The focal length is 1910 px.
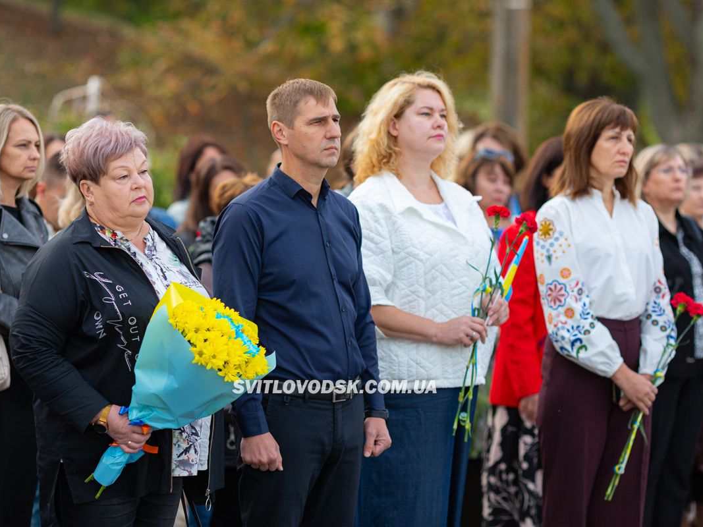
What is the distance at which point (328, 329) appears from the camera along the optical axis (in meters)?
7.43

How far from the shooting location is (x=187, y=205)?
1394cm

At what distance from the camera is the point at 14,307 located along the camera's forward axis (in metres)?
8.54

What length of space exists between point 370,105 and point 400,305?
1310mm

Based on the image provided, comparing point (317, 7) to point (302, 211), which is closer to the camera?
point (302, 211)

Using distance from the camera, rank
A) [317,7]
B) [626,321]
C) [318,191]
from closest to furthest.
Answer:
[318,191]
[626,321]
[317,7]

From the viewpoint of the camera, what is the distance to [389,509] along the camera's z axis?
28.3 ft

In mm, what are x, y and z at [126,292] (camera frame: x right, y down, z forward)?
(-801, 102, 6799)

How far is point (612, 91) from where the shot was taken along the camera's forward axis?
4239cm

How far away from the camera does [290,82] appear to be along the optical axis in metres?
7.76

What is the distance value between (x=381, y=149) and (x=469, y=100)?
39.0 m

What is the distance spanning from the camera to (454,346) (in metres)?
8.72

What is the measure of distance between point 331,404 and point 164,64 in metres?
28.3

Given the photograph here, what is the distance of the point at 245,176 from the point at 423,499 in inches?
114

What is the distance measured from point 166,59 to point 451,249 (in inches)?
1055

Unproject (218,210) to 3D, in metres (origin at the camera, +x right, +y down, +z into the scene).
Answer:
(-0.78, -0.31, 11.12)

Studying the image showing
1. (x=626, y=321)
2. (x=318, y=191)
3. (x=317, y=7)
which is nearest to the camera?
(x=318, y=191)

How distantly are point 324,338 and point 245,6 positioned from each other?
94.1 feet

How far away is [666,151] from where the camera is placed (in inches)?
463

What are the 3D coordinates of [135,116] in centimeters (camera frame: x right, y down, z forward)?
(-450, -305, 3975)

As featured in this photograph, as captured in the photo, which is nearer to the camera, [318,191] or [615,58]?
[318,191]

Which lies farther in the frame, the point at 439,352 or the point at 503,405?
the point at 503,405

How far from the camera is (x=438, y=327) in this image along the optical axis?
28.0ft
